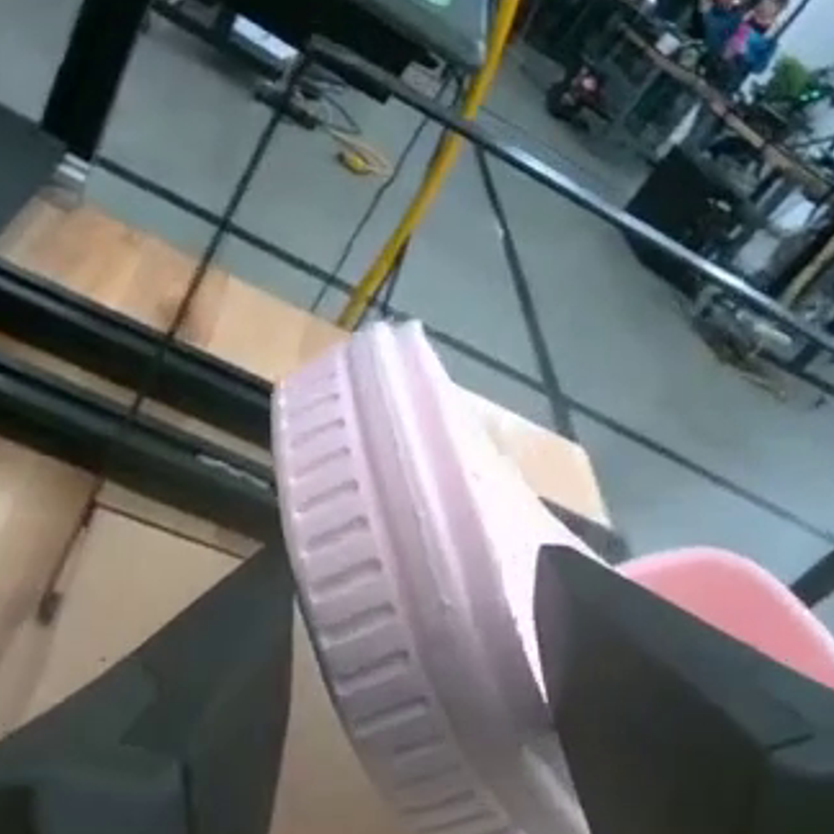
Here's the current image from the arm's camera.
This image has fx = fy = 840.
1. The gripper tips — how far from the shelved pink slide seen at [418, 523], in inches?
0.4
